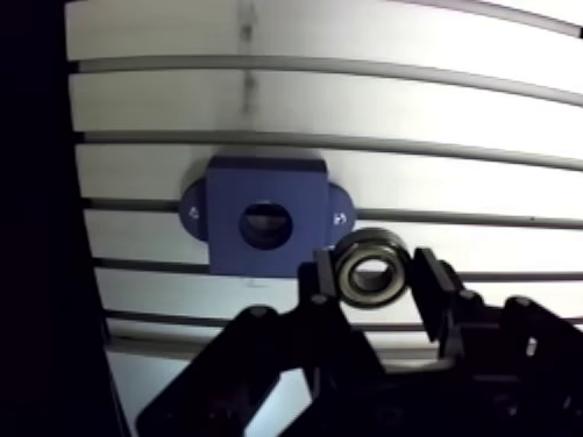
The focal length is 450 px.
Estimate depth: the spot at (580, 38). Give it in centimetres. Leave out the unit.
25
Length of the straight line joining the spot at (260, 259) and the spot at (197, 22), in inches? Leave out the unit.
6
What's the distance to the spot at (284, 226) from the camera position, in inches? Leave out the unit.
12
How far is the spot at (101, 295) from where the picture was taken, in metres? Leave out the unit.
0.34
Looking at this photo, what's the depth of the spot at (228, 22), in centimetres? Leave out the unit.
25
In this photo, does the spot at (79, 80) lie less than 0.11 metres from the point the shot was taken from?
no
